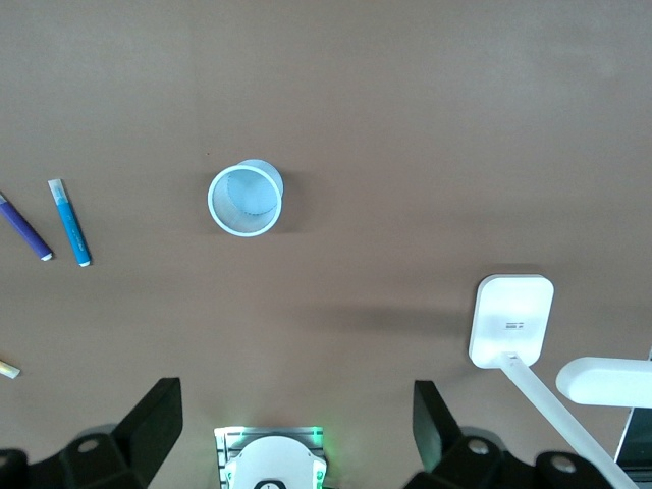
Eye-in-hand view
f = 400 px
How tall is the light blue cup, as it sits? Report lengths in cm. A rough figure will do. 9 cm
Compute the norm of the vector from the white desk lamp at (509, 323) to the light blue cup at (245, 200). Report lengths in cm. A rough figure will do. 46 cm
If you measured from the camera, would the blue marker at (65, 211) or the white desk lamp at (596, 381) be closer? the white desk lamp
